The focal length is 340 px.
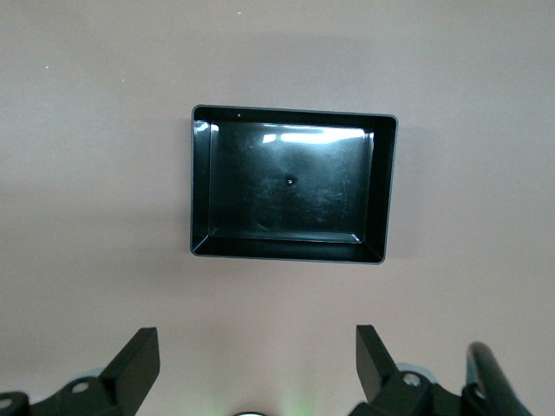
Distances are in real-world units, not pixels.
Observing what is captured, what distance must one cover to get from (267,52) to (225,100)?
0.372 feet

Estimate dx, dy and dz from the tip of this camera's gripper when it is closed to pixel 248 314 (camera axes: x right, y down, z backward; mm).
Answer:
(-53, 153, -518)

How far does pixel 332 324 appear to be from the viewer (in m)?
0.683

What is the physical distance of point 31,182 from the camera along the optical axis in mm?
641

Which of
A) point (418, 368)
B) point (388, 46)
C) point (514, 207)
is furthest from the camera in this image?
point (418, 368)

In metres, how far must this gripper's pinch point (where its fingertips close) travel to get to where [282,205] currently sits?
0.487

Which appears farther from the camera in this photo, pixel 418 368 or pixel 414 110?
pixel 418 368

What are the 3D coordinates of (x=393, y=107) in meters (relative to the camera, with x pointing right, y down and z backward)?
(0.209, -0.189, -0.616)

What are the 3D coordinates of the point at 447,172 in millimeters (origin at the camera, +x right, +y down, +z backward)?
(319, -69, -634)

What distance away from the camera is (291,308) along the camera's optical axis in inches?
26.72

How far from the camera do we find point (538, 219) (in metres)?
0.646

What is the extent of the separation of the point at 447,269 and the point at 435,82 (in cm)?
35.8

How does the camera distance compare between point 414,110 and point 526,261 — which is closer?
point 414,110

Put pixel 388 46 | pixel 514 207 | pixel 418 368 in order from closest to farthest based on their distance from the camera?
1. pixel 388 46
2. pixel 514 207
3. pixel 418 368

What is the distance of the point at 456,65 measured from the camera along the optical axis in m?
0.604

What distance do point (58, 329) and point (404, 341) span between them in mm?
716

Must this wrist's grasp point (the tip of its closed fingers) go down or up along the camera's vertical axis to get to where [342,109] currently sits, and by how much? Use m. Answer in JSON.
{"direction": "up", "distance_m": 0.244}

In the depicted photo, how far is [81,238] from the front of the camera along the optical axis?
0.658 metres

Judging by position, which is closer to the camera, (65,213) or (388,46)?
(388,46)

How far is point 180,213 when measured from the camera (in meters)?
0.651

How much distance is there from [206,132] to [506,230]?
604 mm

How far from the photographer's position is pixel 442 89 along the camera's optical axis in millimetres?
610

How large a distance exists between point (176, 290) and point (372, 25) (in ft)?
2.046

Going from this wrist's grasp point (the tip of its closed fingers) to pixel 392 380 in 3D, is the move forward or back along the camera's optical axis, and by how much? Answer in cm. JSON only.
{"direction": "back", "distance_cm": 5.6}

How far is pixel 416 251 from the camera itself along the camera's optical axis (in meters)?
0.658

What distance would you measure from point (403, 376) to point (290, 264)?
1.844 ft

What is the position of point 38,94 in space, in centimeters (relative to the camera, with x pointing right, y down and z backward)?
(-44.7, -21.4, -61.5)
